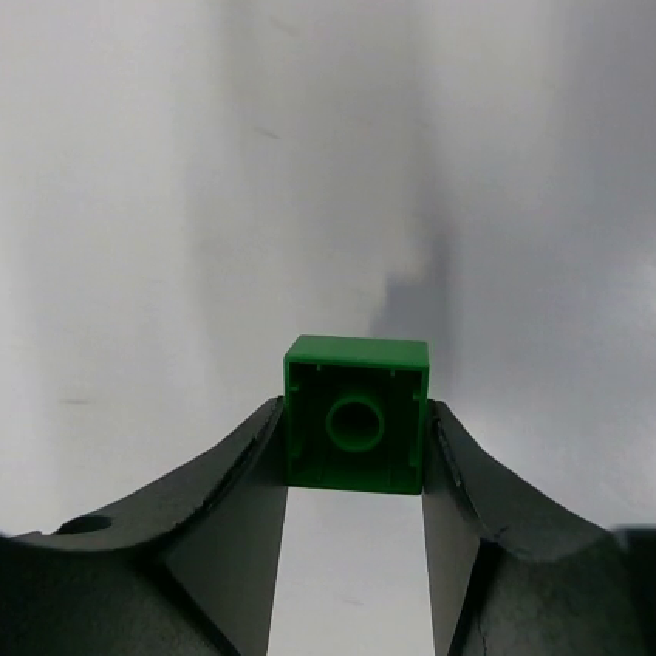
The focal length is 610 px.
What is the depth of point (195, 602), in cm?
7.1
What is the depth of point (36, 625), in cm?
4.5
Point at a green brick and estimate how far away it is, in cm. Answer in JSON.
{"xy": [356, 390], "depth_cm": 13.2}
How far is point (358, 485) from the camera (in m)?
0.137
